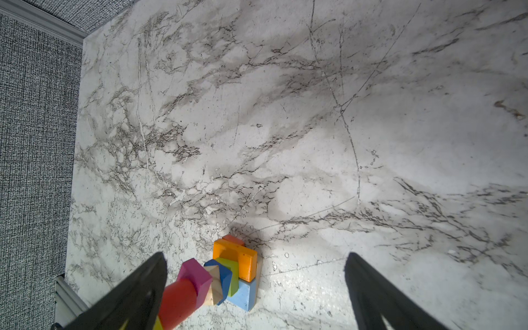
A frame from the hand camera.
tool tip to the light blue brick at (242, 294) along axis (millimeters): 61
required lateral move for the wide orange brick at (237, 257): left
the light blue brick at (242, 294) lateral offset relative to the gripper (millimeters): 14 left
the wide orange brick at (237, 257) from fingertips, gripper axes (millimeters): 21 left, 108 down, 84 forward
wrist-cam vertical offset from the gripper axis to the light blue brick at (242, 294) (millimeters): 137 down
